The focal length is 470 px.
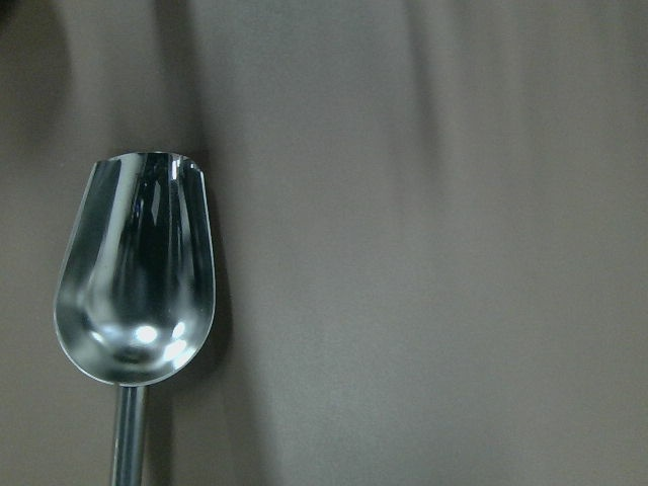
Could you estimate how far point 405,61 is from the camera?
31.2cm

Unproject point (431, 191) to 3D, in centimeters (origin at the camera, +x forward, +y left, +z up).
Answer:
(32.0, -7.3, 3.4)

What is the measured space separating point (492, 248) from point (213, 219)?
0.633 ft

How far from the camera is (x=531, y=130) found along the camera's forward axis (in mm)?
317

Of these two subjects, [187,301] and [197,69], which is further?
[197,69]

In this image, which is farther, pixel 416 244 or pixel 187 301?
pixel 416 244

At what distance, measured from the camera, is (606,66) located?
1.028ft

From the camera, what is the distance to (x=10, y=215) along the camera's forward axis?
31.8 centimetres

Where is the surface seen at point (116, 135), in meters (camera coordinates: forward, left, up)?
(0.314, 0.140, 0.071)

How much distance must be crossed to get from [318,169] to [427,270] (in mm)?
103

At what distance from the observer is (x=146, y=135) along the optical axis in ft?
1.03

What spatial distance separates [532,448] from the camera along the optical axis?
0.34m

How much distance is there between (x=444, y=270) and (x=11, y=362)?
0.31 metres

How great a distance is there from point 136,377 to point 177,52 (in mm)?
210

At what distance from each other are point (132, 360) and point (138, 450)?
0.193ft

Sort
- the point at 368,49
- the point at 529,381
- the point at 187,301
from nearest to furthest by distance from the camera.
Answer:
the point at 187,301
the point at 368,49
the point at 529,381

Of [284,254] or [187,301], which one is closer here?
[187,301]

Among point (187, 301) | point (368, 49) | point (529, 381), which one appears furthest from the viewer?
point (529, 381)

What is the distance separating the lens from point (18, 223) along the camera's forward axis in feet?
1.05

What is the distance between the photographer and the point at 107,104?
0.31 m

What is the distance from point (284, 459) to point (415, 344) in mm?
125

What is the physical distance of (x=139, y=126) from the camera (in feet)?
1.03

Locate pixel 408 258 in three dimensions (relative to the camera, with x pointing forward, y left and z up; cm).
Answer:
(32.3, -5.8, -1.2)
